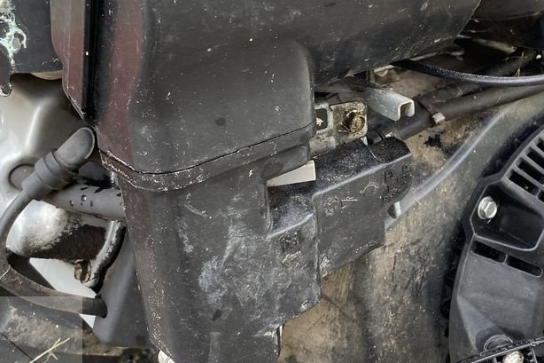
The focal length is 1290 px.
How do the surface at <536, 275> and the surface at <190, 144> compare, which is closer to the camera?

The surface at <190, 144>

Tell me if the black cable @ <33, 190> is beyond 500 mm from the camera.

Yes

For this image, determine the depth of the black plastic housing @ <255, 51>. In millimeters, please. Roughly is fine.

702 mm

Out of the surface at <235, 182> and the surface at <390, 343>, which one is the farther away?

The surface at <390, 343>

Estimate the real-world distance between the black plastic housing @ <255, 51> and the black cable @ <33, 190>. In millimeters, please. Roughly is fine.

197 mm

